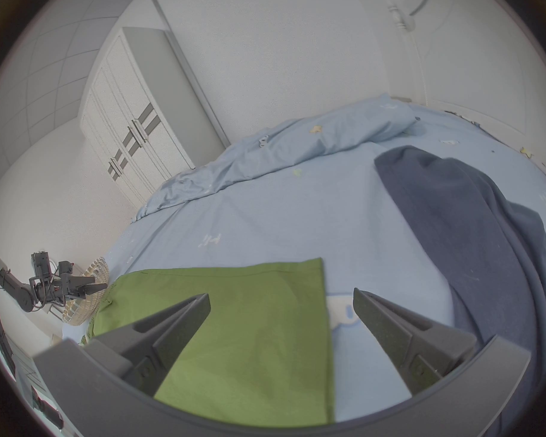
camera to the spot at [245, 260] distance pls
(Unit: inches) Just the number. 7.8
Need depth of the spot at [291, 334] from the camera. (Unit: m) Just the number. 0.109
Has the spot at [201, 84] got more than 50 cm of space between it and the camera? yes
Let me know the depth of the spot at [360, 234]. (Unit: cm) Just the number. 15.3
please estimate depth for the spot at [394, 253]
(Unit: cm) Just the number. 11.9
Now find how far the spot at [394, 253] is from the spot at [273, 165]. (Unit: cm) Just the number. 34.6
